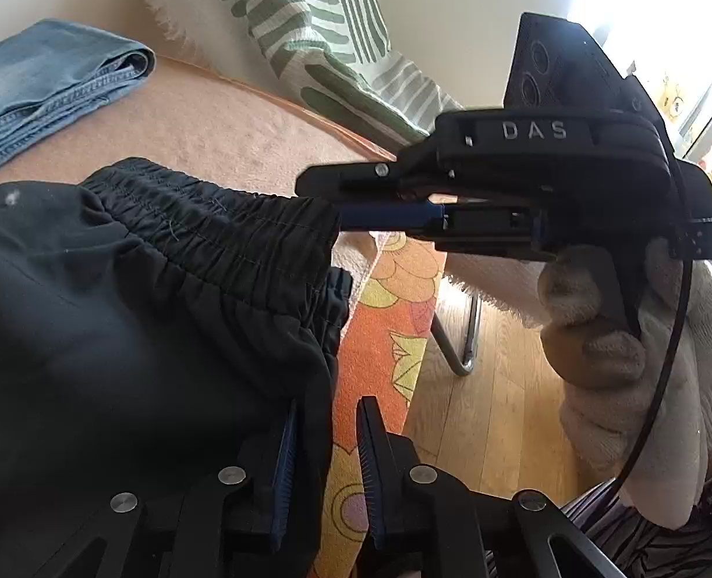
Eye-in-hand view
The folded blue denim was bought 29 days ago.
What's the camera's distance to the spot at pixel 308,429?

Maybe 11.5 cm.

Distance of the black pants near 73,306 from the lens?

Roughly 10.0 cm from the viewpoint.

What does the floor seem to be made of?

The floor seems to be made of wood.

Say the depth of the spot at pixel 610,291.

Roughly 11.3 cm from the viewpoint.

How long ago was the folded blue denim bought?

29 days ago

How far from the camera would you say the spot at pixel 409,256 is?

Maybe 27.5 cm.

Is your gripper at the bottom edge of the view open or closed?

It is open, with a gap between its two jaws.

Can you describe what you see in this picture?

A gloved hand holds a black gripper marked DAS by the gathered waistband of a dark garment on a cloth-covered surface, with folded blue denim nearby and another gripper's jaws at the bottom edge.

